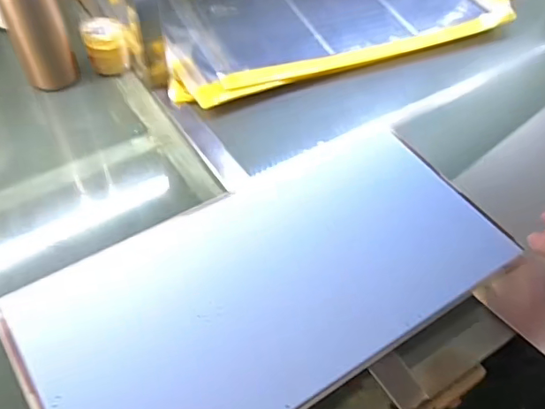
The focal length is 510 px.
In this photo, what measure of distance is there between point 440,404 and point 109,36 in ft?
1.915

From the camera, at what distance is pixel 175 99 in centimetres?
67.3

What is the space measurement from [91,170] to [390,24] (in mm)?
508

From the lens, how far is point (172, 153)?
2.016 feet

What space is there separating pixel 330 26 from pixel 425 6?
0.177 m

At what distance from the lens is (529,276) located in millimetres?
521

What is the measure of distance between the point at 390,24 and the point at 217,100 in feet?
1.072

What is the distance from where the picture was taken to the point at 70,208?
55.6 cm

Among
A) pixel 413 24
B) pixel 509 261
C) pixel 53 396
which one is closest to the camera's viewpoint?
pixel 53 396

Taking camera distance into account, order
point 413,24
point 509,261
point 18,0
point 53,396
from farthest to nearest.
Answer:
point 413,24 → point 18,0 → point 509,261 → point 53,396

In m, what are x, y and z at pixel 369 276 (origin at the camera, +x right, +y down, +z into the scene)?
(0.103, 0.077, 0.523)

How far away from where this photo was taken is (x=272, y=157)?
0.663 meters

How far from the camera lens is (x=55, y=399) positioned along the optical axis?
42.5cm

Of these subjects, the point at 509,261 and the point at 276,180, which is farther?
the point at 276,180

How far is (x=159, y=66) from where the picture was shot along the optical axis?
0.681 meters

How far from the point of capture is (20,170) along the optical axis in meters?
0.777

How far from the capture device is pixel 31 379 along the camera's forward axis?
0.433 meters

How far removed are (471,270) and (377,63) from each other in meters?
0.366

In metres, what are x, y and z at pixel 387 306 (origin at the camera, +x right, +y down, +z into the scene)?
(0.114, 0.102, 0.490)

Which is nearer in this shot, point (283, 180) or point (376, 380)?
point (376, 380)

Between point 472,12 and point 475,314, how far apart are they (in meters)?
0.557

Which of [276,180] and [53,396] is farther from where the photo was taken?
[276,180]

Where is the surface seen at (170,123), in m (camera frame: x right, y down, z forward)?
(-0.125, -0.099, 0.652)
